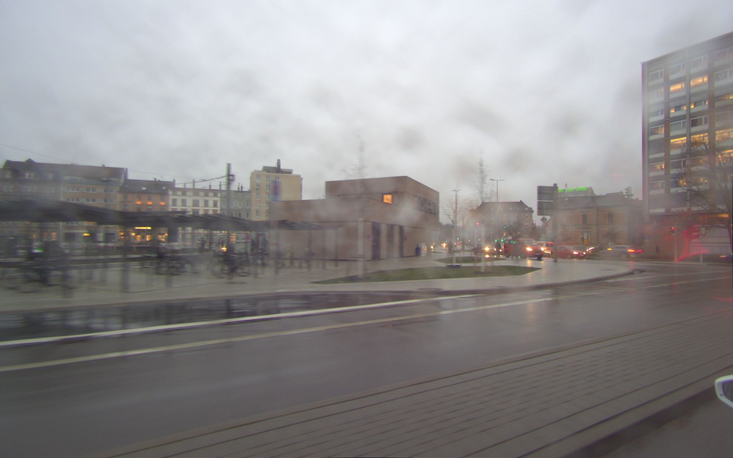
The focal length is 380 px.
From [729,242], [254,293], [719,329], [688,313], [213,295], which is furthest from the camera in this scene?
[729,242]

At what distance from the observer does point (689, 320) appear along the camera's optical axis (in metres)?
6.12

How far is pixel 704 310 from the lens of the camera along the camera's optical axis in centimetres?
696

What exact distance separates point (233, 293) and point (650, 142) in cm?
9283

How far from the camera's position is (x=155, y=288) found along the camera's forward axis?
462 inches

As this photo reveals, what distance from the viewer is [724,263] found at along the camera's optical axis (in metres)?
29.9

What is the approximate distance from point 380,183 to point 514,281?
83.7ft

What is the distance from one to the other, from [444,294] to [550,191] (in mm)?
25086

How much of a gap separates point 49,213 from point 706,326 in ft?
58.1

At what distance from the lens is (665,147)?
246 ft

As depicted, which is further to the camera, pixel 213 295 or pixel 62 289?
pixel 62 289

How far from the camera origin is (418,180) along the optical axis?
4006cm

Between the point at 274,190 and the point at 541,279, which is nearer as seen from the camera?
the point at 274,190

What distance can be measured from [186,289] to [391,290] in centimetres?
603

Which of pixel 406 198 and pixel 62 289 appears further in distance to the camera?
pixel 406 198

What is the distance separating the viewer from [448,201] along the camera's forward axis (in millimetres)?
24491

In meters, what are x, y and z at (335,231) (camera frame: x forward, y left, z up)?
(28.34, 2.55, 0.06)

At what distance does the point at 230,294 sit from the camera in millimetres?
9928

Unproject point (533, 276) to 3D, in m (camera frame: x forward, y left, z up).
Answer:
(14.01, -6.13, -1.61)

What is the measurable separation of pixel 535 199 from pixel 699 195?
6180cm

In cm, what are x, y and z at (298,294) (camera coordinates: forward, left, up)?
(1114, 209, -178)

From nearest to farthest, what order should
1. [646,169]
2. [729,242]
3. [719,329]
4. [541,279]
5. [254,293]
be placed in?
1. [719,329]
2. [254,293]
3. [541,279]
4. [729,242]
5. [646,169]

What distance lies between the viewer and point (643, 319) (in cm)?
667
